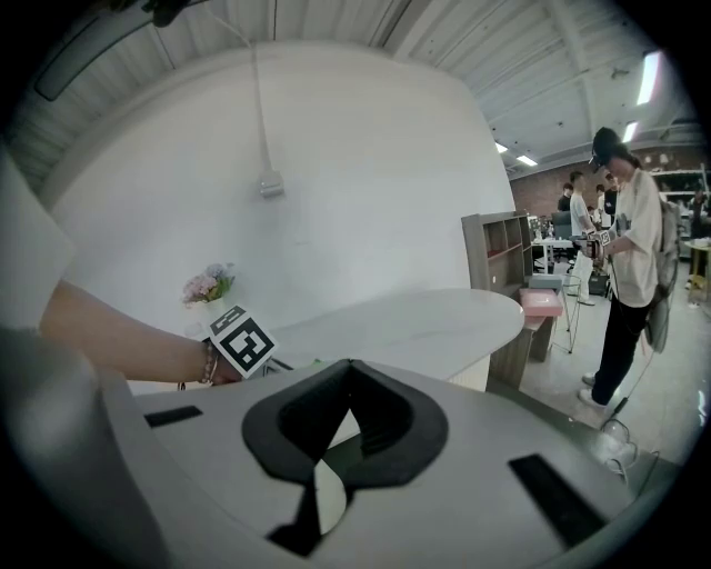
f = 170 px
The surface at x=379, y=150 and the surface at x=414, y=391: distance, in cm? 96.4 centimetres or so.
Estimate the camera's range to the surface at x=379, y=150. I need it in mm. I'd say 715 millimetres.
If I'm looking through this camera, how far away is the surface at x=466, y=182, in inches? Close to 36.0 inches.
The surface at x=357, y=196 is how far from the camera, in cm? 70.4 centimetres from the camera.
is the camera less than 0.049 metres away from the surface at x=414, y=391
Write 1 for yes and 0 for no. 0
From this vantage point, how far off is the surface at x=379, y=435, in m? Somewhere near 0.072 metres.
